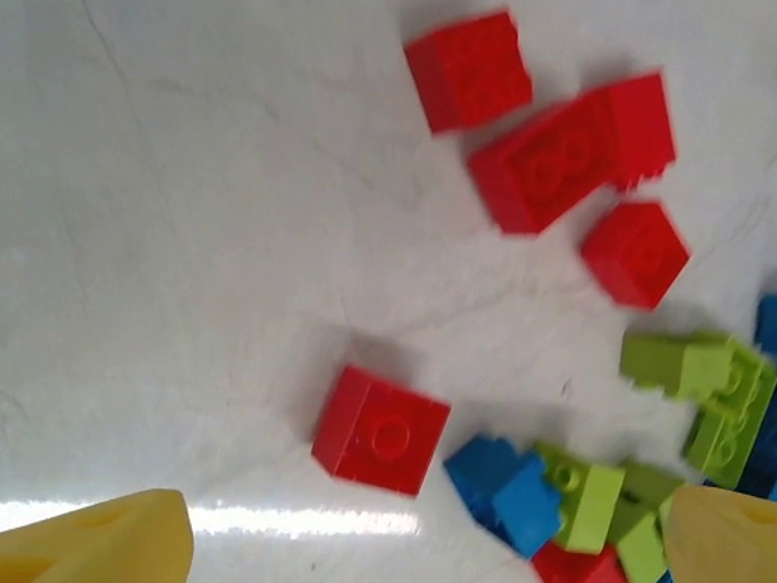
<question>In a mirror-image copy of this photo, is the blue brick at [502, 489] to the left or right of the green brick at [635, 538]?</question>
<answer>right</answer>
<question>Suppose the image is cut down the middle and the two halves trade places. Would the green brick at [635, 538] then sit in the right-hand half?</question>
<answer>no</answer>
